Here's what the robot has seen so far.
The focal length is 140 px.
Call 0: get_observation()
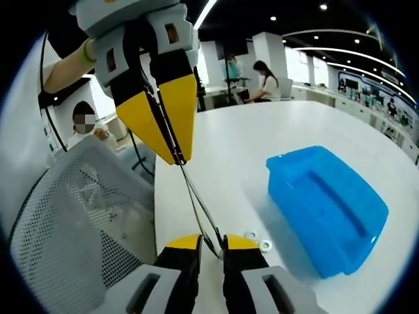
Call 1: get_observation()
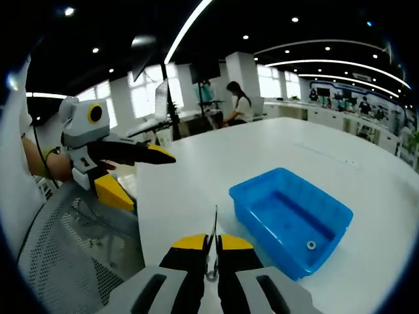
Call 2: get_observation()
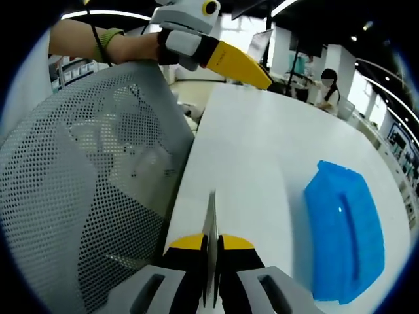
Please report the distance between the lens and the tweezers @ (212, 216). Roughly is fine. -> about 0.14 m
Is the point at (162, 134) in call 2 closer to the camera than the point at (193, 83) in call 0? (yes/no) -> no
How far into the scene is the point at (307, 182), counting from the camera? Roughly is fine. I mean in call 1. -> about 0.18 m
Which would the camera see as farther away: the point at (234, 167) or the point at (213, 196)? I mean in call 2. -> the point at (234, 167)
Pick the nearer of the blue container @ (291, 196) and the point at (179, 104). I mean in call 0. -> the point at (179, 104)
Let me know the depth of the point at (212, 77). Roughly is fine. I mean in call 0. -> about 3.64 m
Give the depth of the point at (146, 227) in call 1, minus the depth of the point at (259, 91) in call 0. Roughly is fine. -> -1.58 m
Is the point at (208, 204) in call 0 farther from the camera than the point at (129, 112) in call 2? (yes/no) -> yes
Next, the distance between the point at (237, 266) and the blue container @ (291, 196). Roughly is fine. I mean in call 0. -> about 0.10 m
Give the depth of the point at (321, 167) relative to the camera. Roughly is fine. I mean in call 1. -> about 0.30 m
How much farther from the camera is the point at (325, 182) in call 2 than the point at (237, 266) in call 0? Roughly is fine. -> 0.06 m
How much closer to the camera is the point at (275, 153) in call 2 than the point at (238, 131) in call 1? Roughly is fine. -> 0.49 m
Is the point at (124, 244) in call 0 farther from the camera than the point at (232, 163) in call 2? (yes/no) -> no
